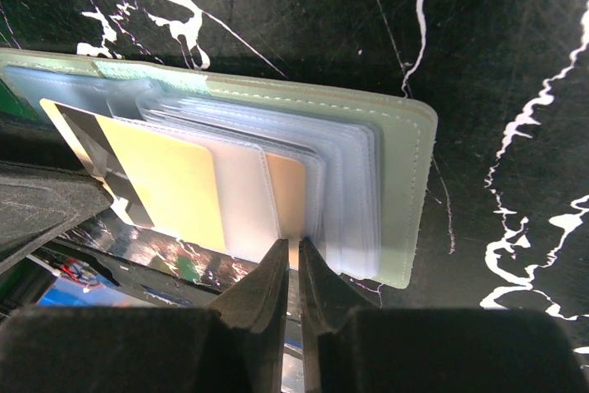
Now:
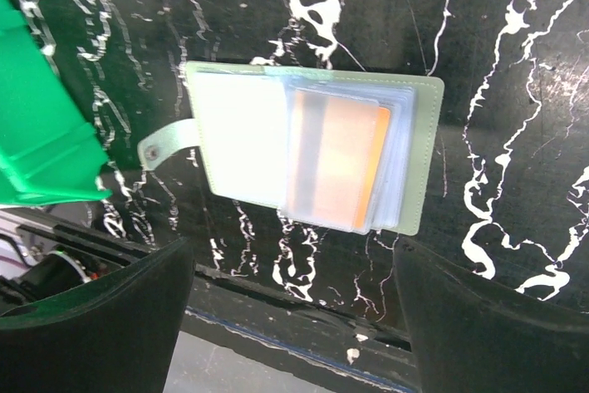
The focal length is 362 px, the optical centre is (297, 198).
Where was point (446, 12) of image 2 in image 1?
out of view
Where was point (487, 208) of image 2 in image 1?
[525, 275]
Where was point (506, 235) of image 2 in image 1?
[555, 305]
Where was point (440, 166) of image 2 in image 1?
[443, 218]
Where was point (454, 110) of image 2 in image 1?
[468, 141]
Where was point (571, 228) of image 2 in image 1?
out of view
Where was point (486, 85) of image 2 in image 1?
[546, 98]
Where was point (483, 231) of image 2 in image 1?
[515, 295]
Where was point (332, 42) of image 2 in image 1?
[192, 11]
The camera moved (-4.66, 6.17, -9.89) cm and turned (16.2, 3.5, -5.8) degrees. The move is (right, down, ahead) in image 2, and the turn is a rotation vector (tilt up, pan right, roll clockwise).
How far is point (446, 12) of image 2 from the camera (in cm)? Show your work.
Match in image 1: out of view, so can't triangulate
Depth ~ 16.6 cm
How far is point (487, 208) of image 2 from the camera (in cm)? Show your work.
Match in image 1: (525, 275)
Lens distortion: small
With the camera's turn undone = (525, 275) rotated by (-16.2, -3.5, 5.8) degrees = (505, 411)
Disparity in y = 411 - 208 = 203 px
Pixels from centre = 411 - 198 = 213 px
Depth = (focal length * move down - pixels from centre * move ahead) / disparity = (362 * 6.17 - 213 * (-9.89)) / 203 = (2233.54 - (-2106.57)) / 203 = 4340.11 / 203 = 21.4 cm
